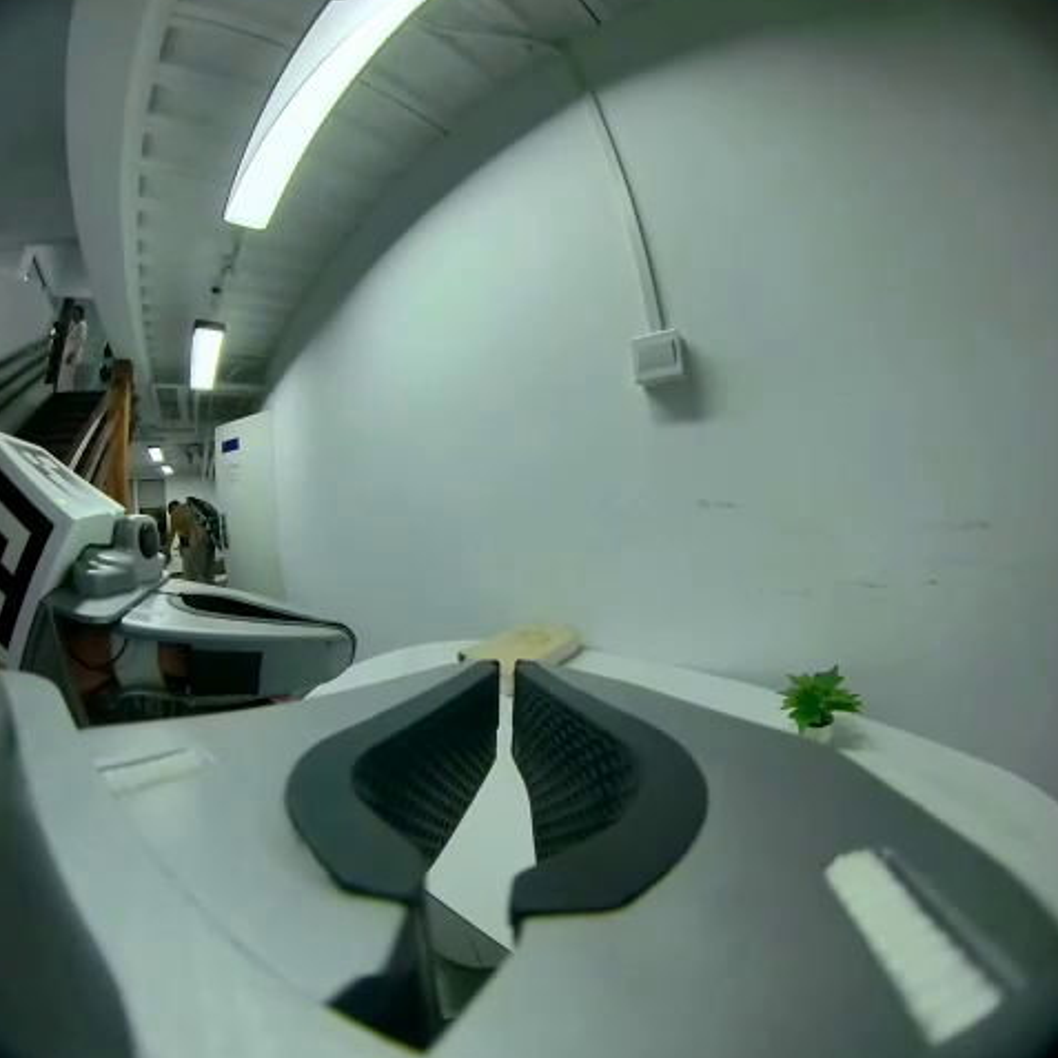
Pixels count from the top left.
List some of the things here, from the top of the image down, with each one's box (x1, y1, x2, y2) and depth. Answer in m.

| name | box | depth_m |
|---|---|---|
| white wall switch box | [630, 330, 685, 386] | 0.523 |
| white cabinet | [215, 413, 284, 599] | 2.605 |

